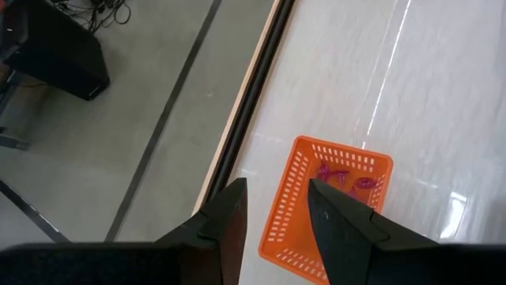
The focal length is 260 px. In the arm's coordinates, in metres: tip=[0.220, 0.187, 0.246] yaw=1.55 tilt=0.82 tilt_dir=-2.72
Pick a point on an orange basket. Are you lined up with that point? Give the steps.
Orange basket: at (334, 162)
Going straight down, the gripper lands at: (346, 226)
Error right in the image ≈ -0.003 m
Error up in the image ≈ 0.081 m
Image right, in the arm's axes = (cos(yaw), sin(yaw)) = (cos(1.55), sin(1.55)) = (0.021, 1.000)
Image up, in the arm's axes = (-sin(yaw), cos(yaw)) = (-1.000, 0.021)
Move = error right · image right + error up · image up = -0.003 · (0.021, 1.000) + 0.081 · (-1.000, 0.021) = (-0.081, -0.001) m
New position = tip + move = (0.220, 0.187) + (-0.081, -0.001) = (0.139, 0.186) m
Length of the move = √((-0.081)² + (-0.001)²) = 0.081 m
Lined up (within 0.02 m)? 0.081 ≥ 0.02, so no
